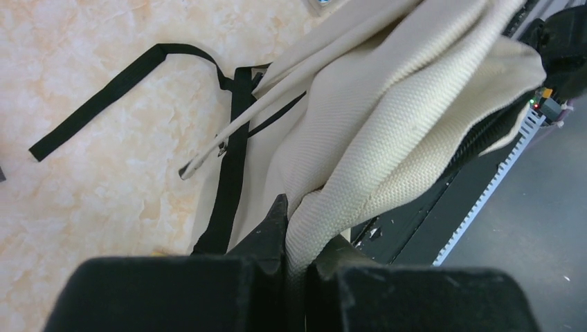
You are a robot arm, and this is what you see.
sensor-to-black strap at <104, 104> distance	44.8 centimetres
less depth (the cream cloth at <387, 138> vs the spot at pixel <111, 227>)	The cream cloth at <387, 138>
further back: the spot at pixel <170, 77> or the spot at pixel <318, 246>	The spot at pixel <170, 77>
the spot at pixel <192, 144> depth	45.7 centimetres
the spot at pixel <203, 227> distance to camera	45.4 centimetres
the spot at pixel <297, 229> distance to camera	8.8 centimetres
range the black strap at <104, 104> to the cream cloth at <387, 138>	48.9 centimetres
